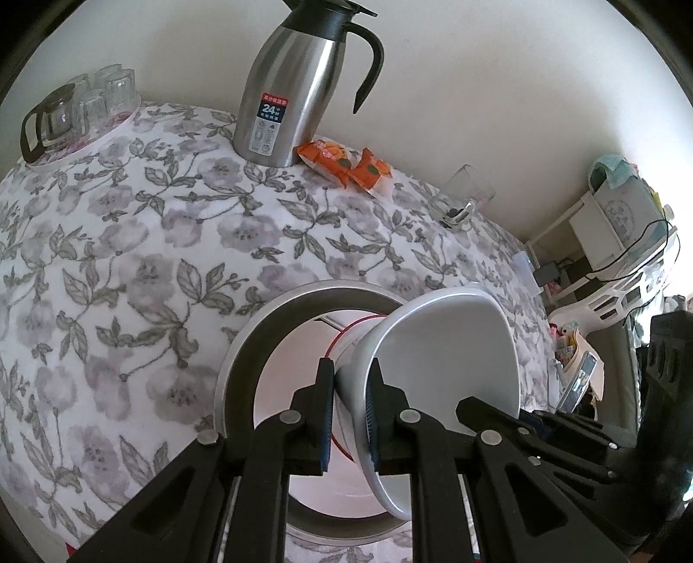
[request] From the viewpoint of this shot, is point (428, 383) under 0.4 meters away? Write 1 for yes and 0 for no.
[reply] 1
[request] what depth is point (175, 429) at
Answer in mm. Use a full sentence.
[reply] The z-distance from the camera to point (175, 429) is 176 millimeters.
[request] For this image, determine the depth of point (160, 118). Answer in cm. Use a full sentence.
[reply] From where the picture was taken, point (160, 118) is about 31.2 centimeters away.
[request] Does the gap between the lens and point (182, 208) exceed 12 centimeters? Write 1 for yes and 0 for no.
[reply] 1
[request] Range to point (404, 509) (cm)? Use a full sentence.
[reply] Measured from the camera, point (404, 509) is 8.4 centimeters away.
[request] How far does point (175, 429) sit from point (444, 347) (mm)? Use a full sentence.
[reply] The real-world distance between point (444, 347) and point (175, 429) is approximately 227 millimeters.
